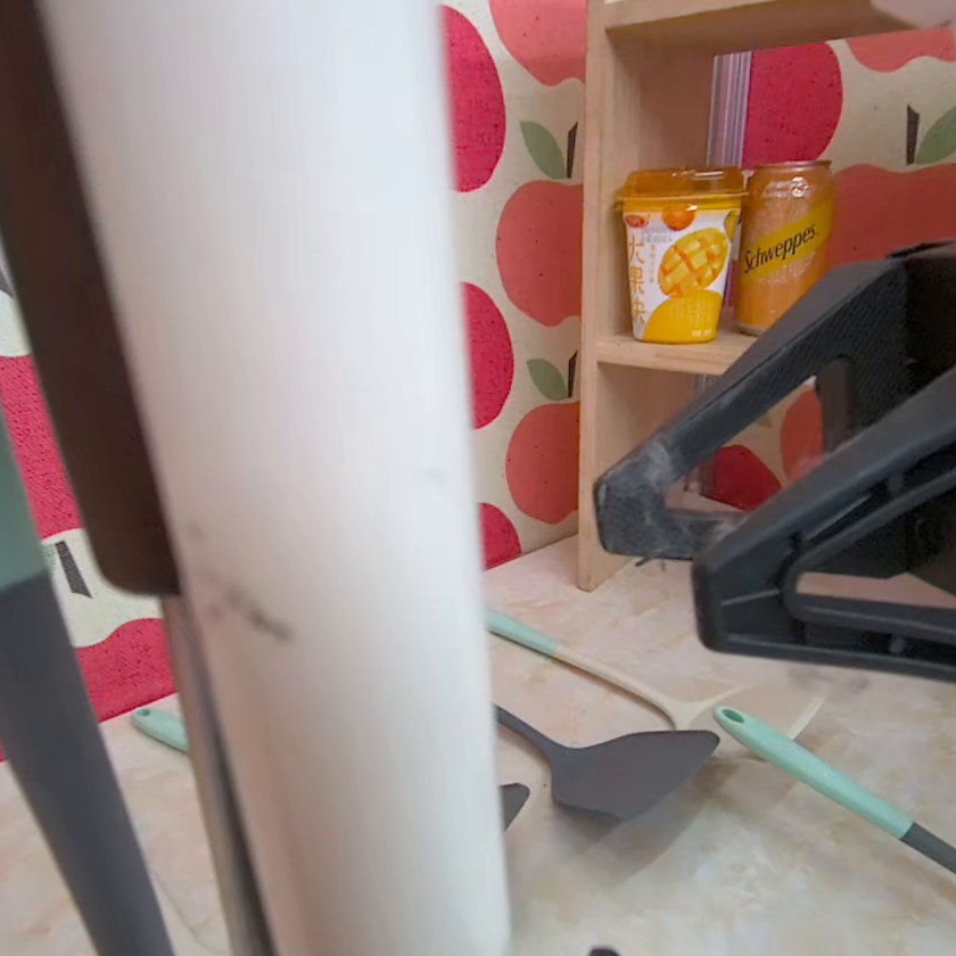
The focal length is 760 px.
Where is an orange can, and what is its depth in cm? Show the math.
Location: (794, 192)
Opposite edges: (741, 241), (828, 251)
Apparent size = √((828 - 741)² + (251 - 241)²) = 88 px
Physical size ≈ 6.3 cm
Depth = focal length × physical size / apparent size = 760 × 6.3 / 88 = 54.4 cm
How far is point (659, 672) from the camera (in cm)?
58.2
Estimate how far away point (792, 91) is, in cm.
75.4
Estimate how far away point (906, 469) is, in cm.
11.5
